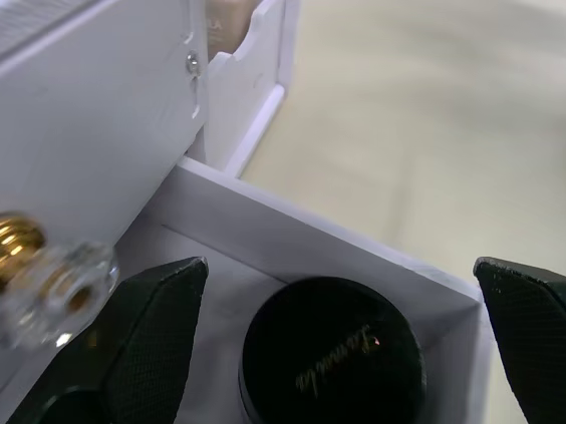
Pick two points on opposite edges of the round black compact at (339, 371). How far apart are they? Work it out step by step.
Physical size ≈ 4.9 cm
Endpoints: (240, 371), (423, 371)
Size in the image = 423 - 240 = 183 px
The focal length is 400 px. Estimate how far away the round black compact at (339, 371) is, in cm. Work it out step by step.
Distance = focal length * physical size / size in the image = 400 * 4.9 / 183 = 10.7 cm
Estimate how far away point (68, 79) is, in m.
0.070
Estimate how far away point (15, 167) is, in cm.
6.3
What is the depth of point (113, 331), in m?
0.062
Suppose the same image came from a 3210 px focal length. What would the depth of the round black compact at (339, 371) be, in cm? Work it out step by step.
Distance = focal length * physical size / size in the image = 3210 * 4.9 / 183 = 86.0 cm
